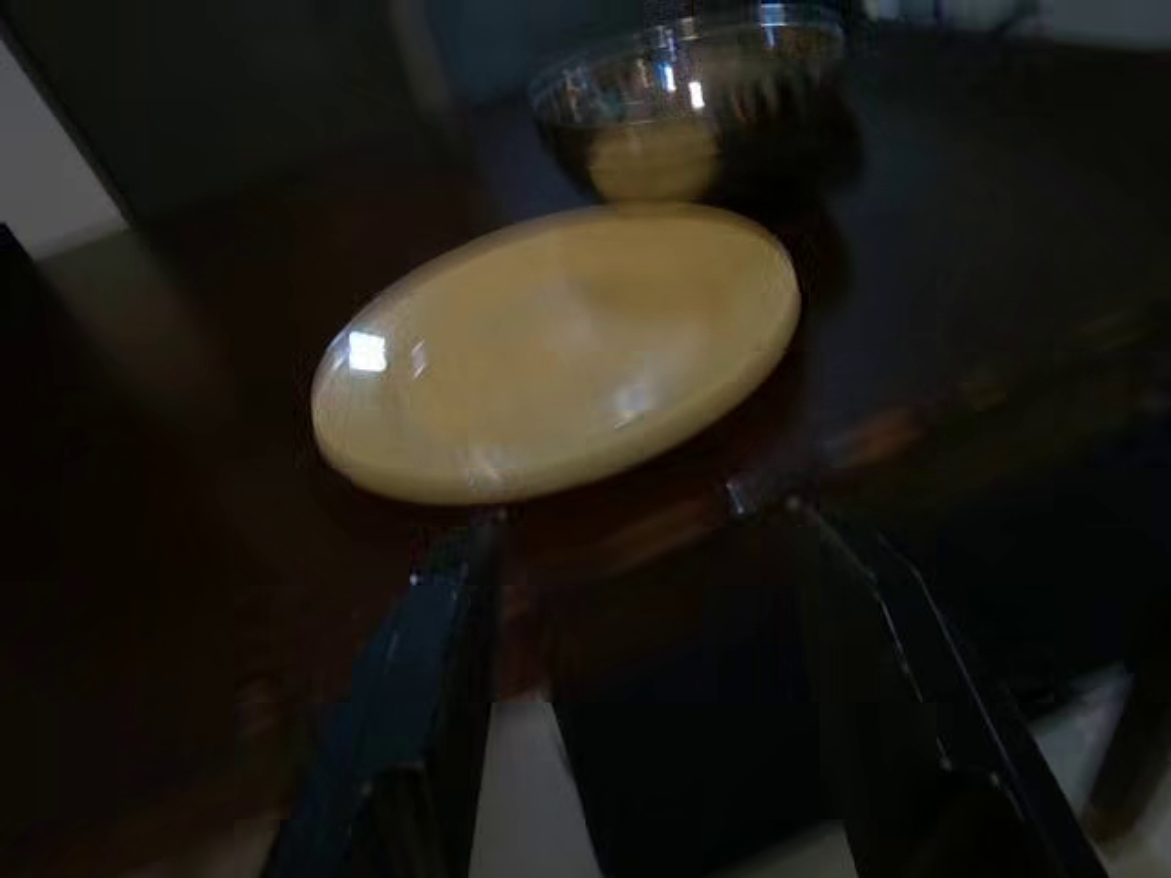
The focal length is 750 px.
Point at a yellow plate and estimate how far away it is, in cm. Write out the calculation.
Location: (591, 374)
Endpoints: (314, 433), (793, 273)
Size in the image = sqrt((793 - 314)**2 + (433 - 273)**2) = 505 px
Physical size ~ 19.2 cm
Distance = focal length * physical size / size in the image = 750 * 19.2 / 505 = 28.5 cm
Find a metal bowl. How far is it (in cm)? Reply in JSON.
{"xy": [729, 72], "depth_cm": 41.7}
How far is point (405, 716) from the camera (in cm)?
6.7
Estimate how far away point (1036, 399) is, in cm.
24.7
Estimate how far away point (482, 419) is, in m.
0.276
